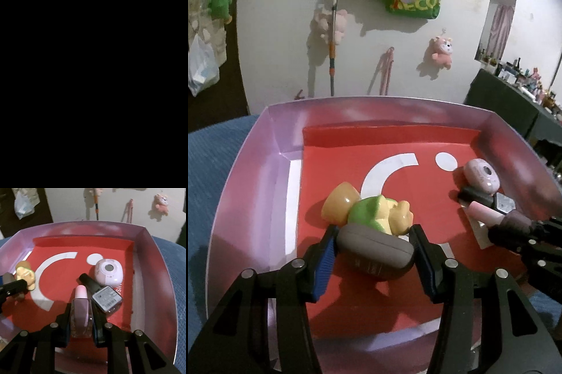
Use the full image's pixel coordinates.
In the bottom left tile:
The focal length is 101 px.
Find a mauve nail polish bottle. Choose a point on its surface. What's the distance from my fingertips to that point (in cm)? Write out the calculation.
Where the fingertips would meet: pixel (81, 308), depth ~ 12.9 cm
Mauve nail polish bottle: pixel (80, 311), depth ~ 9.4 cm
Ahead = object depth - fingertip depth = 9.4 - 12.9 = -3.5 cm
Right of the fingertips ~ -0.1 cm
Down from the fingertips ~ -0.7 cm
Total distance = sqrt(ahead**2 + right**2 + down**2) = sqrt((-3.5)**2 + (-0.1)**2 + (-0.7)**2) = 3.6 cm
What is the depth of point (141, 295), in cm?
13.9
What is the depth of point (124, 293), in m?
0.147
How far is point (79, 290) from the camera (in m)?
0.132
